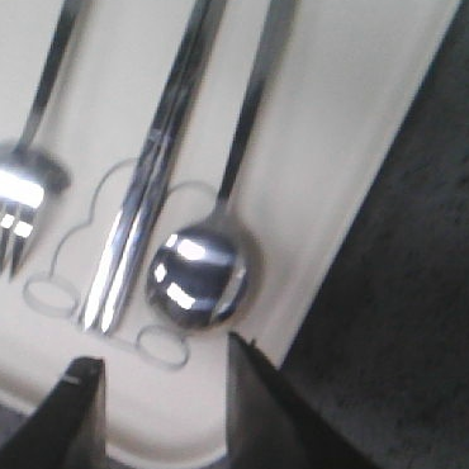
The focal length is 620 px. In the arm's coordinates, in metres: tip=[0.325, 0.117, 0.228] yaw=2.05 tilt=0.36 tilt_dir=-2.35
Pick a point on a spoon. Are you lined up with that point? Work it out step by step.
Spoon: pixel (202, 270)
Going straight down, the gripper lands at: (205, 313)
Offset right in the image ≈ -0.001 m
Offset up in the image ≈ 0.016 m
Image right, in the arm's axes = (cos(yaw), sin(yaw)) = (cos(2.05), sin(2.05)) = (-0.461, 0.887)
Image up, in the arm's axes = (-sin(yaw), cos(yaw)) = (-0.887, -0.461)
Move = offset right × image right + offset up × image up = -0.001 × (-0.461, 0.887) + 0.016 × (-0.887, -0.461) = (-0.014, -0.008) m
New position = tip + move = (0.325, 0.117) + (-0.014, -0.008) = (0.311, 0.109) m
Length of the move = √((-0.014)² + (-0.008)²) = 0.016 m
Lined up (within 0.02 m)? 0.016 < 0.02, so yes
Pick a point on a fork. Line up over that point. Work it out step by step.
Fork: pixel (13, 184)
Going straight down, the gripper lands at: (205, 313)
Offset right in the image ≈ -0.069 m
Offset up in the image ≈ 0.048 m
Image right, in the arm's axes = (cos(yaw), sin(yaw)) = (cos(2.05), sin(2.05)) = (-0.461, 0.887)
Image up, in the arm's axes = (-sin(yaw), cos(yaw)) = (-0.887, -0.461)
Move = offset right × image right + offset up × image up = -0.069 × (-0.461, 0.887) + 0.048 × (-0.887, -0.461) = (-0.011, -0.083) m
New position = tip + move = (0.325, 0.117) + (-0.011, -0.083) = (0.314, 0.034) m
Length of the move = √((-0.011)² + (-0.083)²) = 0.084 m
Lined up already (within 0.02 m)? 0.084 ≥ 0.02, so no
